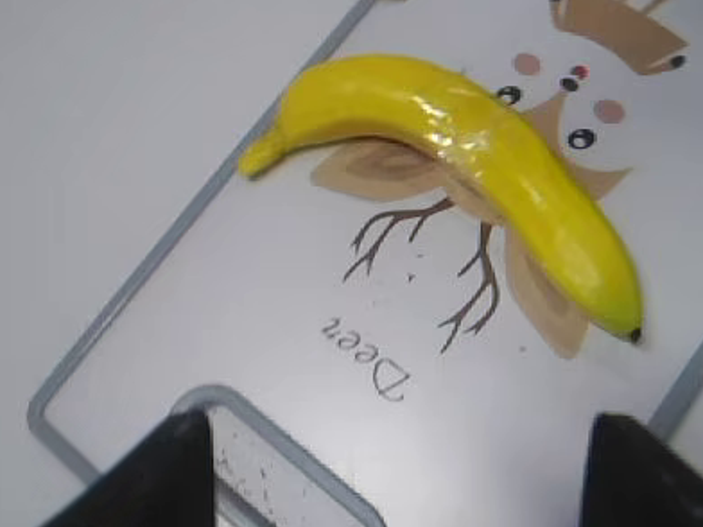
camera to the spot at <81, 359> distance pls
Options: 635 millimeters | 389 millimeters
389 millimeters
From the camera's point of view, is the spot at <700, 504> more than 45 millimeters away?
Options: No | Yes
Yes
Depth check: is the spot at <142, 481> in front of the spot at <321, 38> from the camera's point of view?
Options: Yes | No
Yes
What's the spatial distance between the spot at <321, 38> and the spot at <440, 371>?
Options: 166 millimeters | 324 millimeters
166 millimeters
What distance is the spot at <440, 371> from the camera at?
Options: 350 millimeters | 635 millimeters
350 millimeters
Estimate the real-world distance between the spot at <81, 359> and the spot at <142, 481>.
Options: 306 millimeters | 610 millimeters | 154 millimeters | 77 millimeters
306 millimeters
